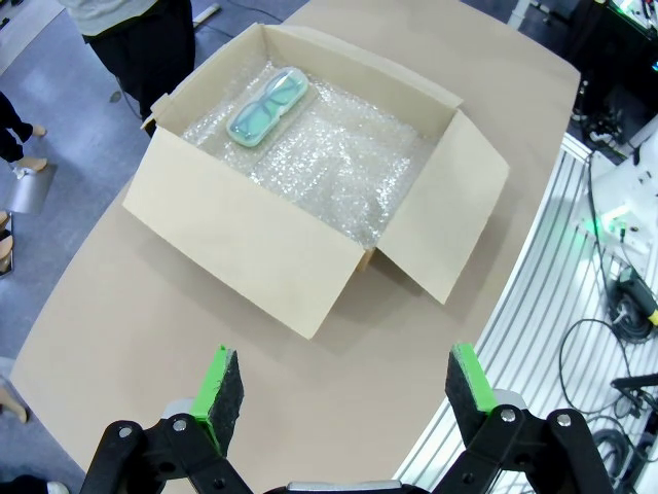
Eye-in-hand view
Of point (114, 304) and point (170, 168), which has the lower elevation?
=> Point (114, 304).
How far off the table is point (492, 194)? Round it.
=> 6 cm.
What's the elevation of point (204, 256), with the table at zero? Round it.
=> 6 cm.
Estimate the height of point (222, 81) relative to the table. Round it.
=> 6 cm.
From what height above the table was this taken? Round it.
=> 50 cm.
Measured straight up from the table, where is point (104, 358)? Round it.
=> 0 cm.
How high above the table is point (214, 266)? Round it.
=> 6 cm.
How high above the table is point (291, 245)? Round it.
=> 9 cm.
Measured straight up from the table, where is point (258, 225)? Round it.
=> 9 cm.
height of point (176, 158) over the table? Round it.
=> 9 cm.
